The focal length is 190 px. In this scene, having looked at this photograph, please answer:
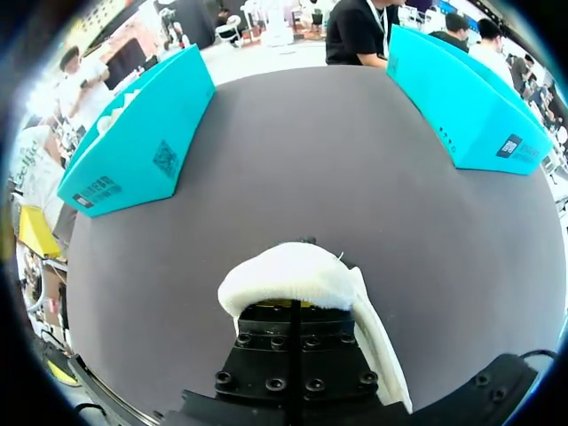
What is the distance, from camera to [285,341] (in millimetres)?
67

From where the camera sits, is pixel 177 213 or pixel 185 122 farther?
pixel 185 122

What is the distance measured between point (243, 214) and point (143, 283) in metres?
0.18

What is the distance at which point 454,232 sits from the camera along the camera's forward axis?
0.528ft

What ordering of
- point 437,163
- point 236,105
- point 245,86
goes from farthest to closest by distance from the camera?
point 245,86, point 236,105, point 437,163

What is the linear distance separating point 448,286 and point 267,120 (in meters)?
0.33

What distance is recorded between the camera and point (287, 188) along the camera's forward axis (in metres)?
0.20

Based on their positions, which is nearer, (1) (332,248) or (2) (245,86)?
(1) (332,248)

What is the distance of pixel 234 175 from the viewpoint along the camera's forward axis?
0.22 metres

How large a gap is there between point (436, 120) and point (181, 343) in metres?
0.47

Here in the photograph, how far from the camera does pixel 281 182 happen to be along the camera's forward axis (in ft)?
0.69

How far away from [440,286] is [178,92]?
0.44m

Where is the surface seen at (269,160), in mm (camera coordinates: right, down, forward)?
(-35, -73, 225)

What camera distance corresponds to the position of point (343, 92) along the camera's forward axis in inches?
10.72

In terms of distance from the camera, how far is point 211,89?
0.31 metres

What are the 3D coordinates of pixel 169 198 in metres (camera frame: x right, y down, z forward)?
(-0.184, -0.029, 0.224)

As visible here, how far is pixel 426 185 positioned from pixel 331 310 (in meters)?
0.20

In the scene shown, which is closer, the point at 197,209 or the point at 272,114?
the point at 197,209

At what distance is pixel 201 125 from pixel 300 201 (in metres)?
0.25

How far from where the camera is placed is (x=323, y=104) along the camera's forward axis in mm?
261

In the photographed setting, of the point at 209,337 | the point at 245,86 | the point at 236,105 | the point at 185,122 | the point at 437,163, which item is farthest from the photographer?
the point at 245,86

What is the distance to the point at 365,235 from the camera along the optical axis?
0.17 meters

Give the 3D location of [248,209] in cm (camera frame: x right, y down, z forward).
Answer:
(-5.3, -0.9, 20.0)
